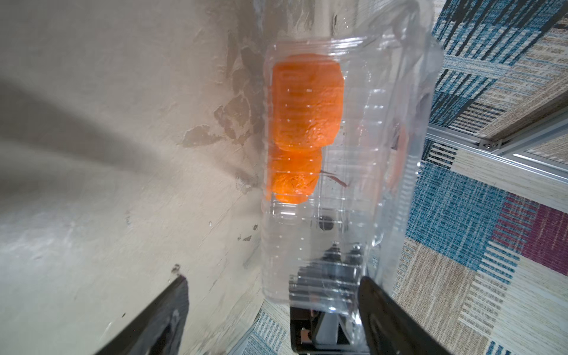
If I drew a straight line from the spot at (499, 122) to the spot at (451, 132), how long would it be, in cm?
9.5cm
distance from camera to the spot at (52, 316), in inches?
3.9in
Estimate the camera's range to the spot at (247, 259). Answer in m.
0.314m
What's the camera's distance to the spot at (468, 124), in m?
0.530m
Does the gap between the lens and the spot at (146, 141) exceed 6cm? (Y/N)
Y
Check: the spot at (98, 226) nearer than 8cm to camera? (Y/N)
N
